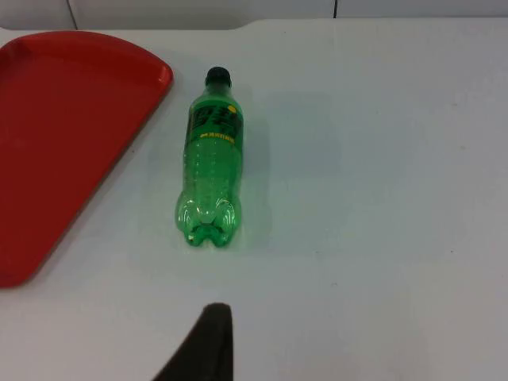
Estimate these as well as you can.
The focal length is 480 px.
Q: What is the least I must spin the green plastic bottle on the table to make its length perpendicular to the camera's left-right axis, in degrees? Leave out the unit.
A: 3
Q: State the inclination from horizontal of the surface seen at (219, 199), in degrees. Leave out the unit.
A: 21
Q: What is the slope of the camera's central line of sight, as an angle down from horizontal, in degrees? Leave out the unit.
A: 49
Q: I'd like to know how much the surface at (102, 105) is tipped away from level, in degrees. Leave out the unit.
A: 1
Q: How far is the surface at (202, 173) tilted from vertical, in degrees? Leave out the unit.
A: 80
